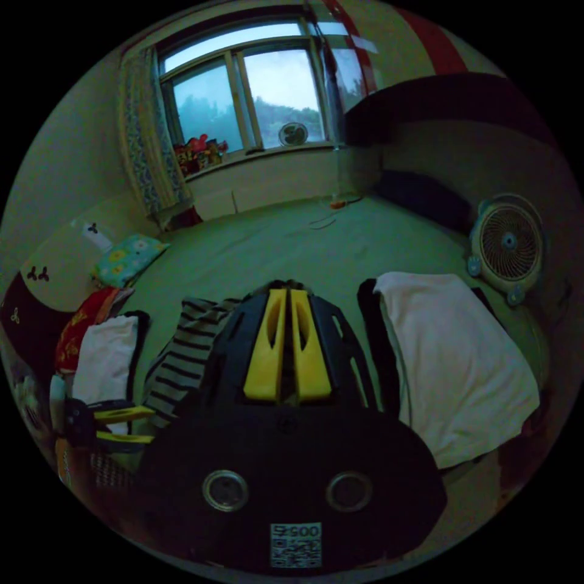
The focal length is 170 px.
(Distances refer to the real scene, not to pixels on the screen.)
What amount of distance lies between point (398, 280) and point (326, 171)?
1638mm

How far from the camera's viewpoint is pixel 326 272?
0.581 metres

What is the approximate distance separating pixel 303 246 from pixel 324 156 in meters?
1.294

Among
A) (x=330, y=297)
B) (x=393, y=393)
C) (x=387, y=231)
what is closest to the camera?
(x=393, y=393)

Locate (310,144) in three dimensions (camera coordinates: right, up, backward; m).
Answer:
(0.160, 1.444, -1.257)

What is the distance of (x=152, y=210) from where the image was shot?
1389mm

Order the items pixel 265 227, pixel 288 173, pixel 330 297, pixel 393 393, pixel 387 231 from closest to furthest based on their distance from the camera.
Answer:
pixel 393 393, pixel 330 297, pixel 387 231, pixel 265 227, pixel 288 173

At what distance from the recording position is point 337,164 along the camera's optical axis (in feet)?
4.556

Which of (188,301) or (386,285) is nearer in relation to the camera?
(386,285)

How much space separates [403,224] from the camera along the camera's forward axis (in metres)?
0.809

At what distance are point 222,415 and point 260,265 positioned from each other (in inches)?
26.96

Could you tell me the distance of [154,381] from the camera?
0.314 metres

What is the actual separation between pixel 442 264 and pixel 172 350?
0.952 metres

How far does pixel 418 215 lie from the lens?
91.1 cm

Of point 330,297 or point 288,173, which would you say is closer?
point 330,297

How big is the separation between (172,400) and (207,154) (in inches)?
84.02

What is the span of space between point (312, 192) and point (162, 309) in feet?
5.432

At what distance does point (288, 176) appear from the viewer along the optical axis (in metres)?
1.454

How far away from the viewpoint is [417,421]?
0.568 ft

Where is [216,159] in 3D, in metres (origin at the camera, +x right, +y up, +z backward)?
(-0.836, 1.470, -1.392)

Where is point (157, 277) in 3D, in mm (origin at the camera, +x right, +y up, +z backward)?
(-816, 112, -836)

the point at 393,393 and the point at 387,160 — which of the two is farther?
the point at 387,160

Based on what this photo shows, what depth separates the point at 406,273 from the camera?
368 mm
